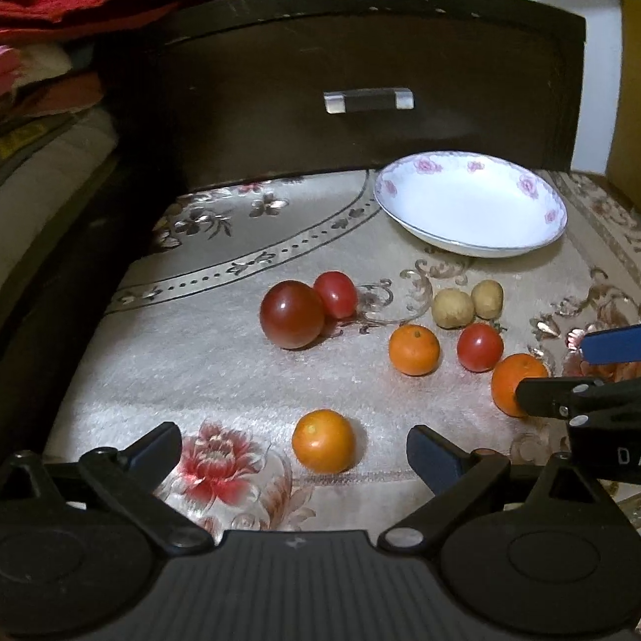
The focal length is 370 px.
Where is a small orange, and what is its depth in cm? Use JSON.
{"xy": [324, 440], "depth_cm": 16.4}
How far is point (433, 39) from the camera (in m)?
0.25
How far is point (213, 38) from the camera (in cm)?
26.4
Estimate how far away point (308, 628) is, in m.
0.04
